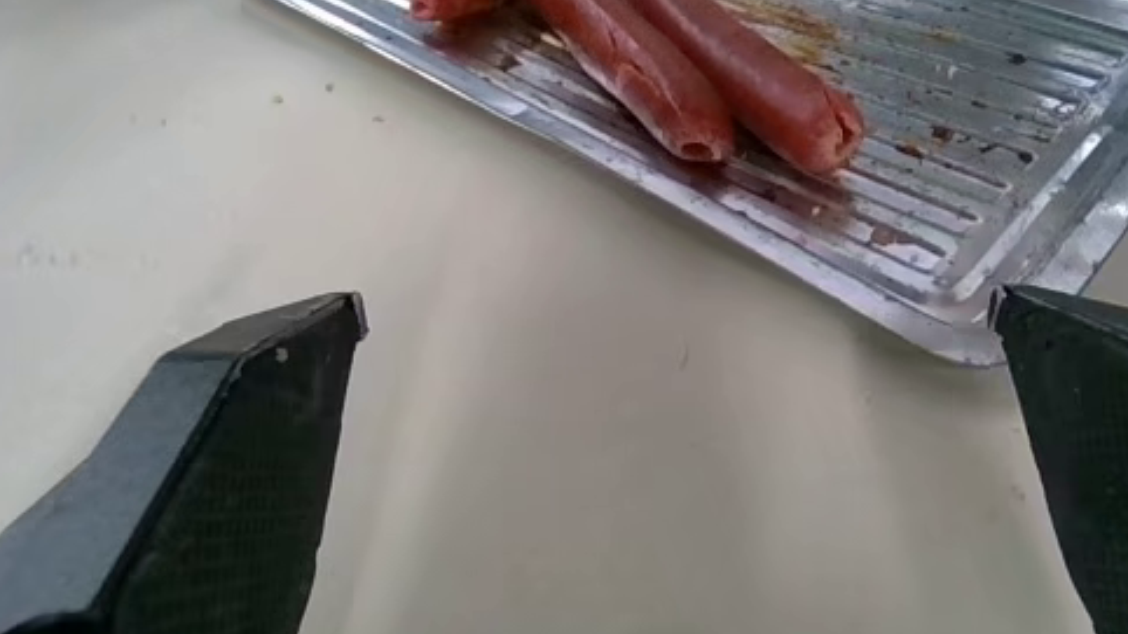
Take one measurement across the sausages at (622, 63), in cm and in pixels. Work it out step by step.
Physical size ≈ 1.7 cm
Endpoints: (601, 85), (657, 29)
Apparent size = √((657 - 601)² + (85 - 29)²) = 79 px
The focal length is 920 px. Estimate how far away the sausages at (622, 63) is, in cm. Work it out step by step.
Depth = focal length · physical size / apparent size = 920 · 1.7 / 79 = 19.8 cm
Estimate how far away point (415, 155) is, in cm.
19.9
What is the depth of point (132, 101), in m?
0.213
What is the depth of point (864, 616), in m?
0.117
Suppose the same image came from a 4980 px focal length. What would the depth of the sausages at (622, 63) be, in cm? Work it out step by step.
Depth = focal length · physical size / apparent size = 4980 · 1.7 / 79 = 107.2 cm
